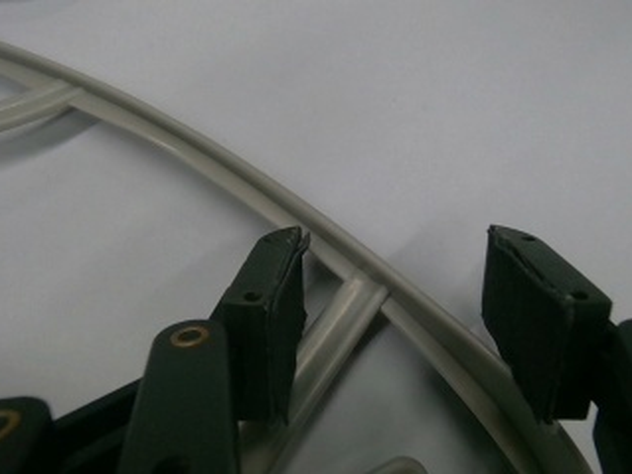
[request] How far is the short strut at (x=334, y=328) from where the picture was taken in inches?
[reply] approx. 3.6 inches
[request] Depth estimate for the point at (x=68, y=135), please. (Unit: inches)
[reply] approx. 5.2 inches
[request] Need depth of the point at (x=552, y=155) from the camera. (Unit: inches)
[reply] approx. 5.0 inches
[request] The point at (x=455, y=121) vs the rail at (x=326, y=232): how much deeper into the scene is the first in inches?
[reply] approx. 1.4 inches
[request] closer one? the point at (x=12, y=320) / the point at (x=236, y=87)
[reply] the point at (x=12, y=320)
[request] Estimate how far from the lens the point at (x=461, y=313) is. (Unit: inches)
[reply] approx. 3.8 inches
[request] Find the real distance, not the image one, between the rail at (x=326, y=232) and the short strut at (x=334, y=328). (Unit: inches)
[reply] approx. 0.8 inches
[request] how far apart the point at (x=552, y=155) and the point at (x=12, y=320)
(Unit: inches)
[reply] approx. 6.1 inches
